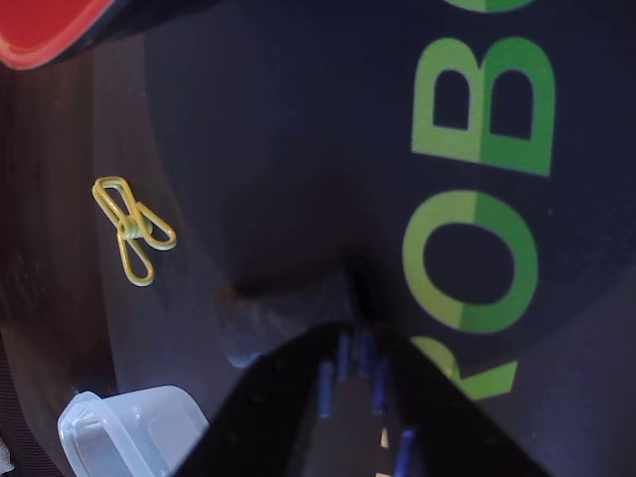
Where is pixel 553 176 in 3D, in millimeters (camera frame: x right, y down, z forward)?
(67, -21, 88)

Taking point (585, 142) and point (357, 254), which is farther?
point (357, 254)

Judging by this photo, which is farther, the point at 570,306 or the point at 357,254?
the point at 357,254

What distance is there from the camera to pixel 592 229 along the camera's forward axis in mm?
86

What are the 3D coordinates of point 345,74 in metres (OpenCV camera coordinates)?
(0.018, -0.061, 0.113)

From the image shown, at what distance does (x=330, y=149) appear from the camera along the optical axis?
0.128 m

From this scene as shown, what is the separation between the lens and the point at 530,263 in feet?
0.326

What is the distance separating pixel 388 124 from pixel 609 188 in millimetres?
60

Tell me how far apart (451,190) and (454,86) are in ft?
0.093

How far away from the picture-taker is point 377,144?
0.115 metres

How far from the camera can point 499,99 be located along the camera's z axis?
0.089 metres

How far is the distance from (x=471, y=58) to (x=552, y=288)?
6.7 centimetres

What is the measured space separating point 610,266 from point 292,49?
117 millimetres

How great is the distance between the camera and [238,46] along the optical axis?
0.137 m

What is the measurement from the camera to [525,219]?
0.096 meters

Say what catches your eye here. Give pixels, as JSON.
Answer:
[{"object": "red bowl", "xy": [44, 25]}, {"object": "yellow clip", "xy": [132, 229]}, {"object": "clear square container", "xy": [130, 432]}, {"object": "short black cylinder", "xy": [247, 323]}]

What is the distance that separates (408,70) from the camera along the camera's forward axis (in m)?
0.100
